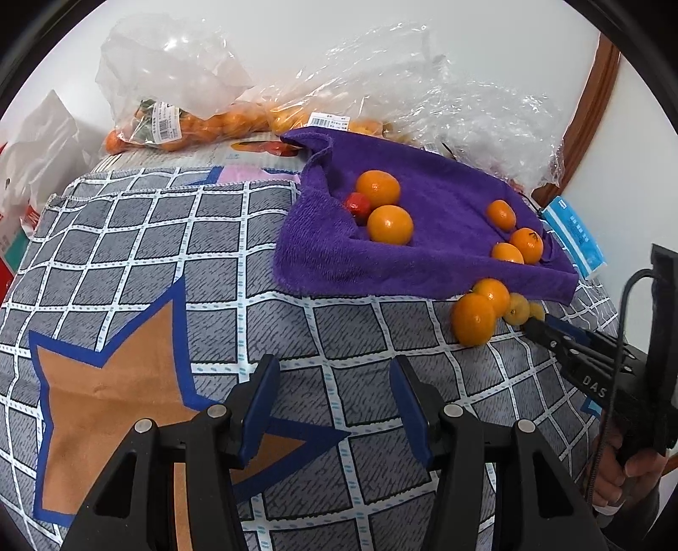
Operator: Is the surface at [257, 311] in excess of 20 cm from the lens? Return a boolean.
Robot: false
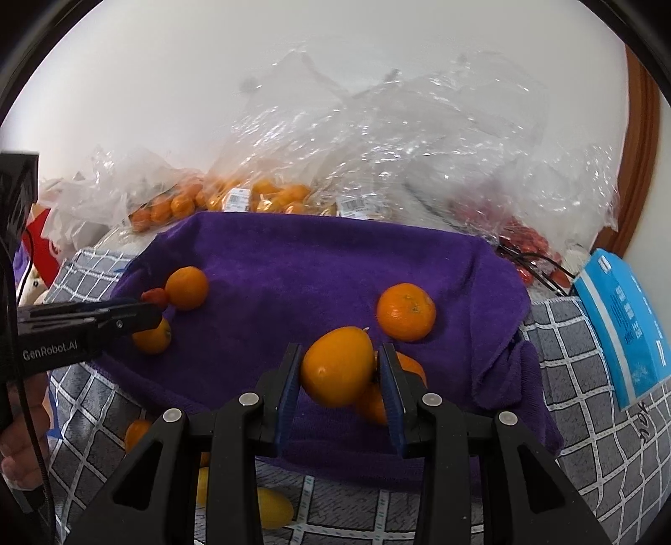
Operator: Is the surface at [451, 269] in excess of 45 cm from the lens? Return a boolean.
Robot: false
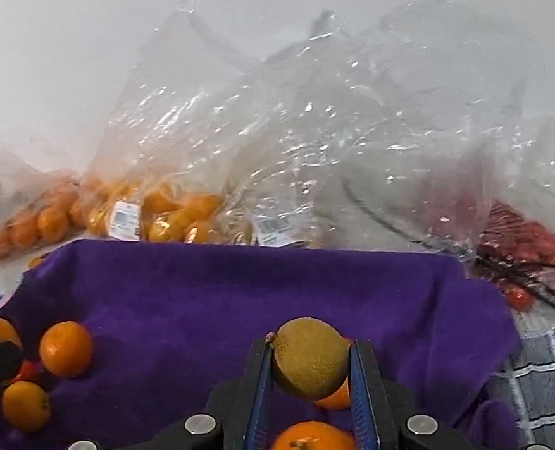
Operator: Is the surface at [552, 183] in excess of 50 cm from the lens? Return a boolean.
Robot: false
